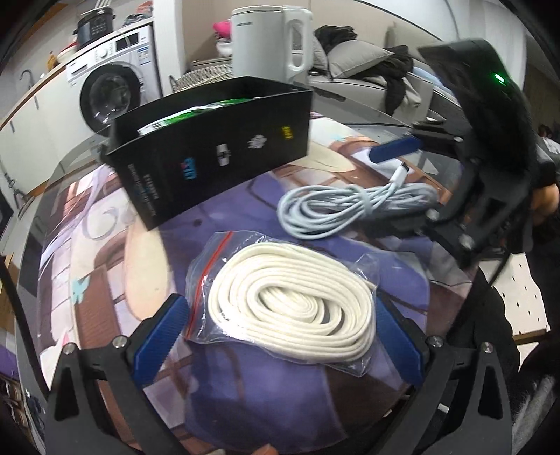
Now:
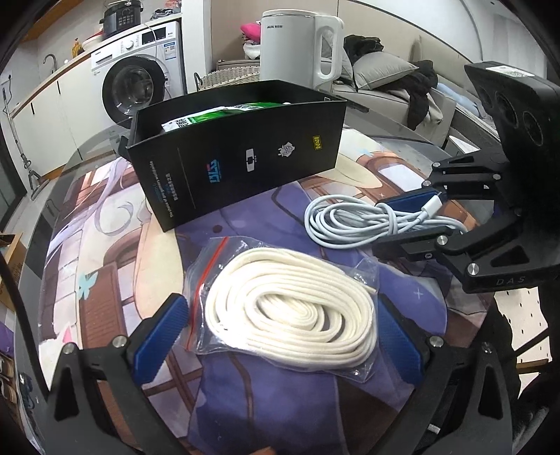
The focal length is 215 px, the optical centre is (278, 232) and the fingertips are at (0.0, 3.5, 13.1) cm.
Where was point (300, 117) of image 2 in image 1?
[269, 109]
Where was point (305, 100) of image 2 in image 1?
[273, 93]
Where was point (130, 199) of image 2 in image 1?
[114, 204]
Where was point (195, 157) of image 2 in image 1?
[172, 157]
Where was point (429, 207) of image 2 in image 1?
[397, 178]
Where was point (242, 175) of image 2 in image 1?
[217, 170]
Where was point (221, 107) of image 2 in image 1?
[194, 108]
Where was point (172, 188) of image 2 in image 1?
[152, 188]
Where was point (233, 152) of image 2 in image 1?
[207, 149]
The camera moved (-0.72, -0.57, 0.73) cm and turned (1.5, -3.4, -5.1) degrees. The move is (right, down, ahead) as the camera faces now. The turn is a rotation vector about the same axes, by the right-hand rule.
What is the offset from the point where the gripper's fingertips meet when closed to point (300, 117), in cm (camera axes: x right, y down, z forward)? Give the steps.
Match in image 1: (269, 109)
Lens distortion: too large to triangulate
Estimated depth ≈ 14.7 cm
Right of the camera ≈ 1.6 cm
Down from the camera ≈ -8.8 cm
Offset = (right, down, depth) − fingertips = (1.6, -8.8, 14.7) − (0.0, 3.5, 13.1) = (1.6, -12.3, 1.6) cm
If I closed now, would that point be between the fingertips? no
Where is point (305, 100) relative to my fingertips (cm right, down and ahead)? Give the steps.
Match in image 1: (273, 93)
Lens distortion: too large to triangulate
Estimated depth ≈ 20.2 cm
Right of the camera ≈ 2.9 cm
Down from the camera ≈ -14.5 cm
Offset = (right, down, depth) − fingertips = (2.9, -14.5, 20.2) − (0.0, 3.5, 13.1) = (2.9, -18.0, 7.1) cm
If I closed now, would that point be between the fingertips? no
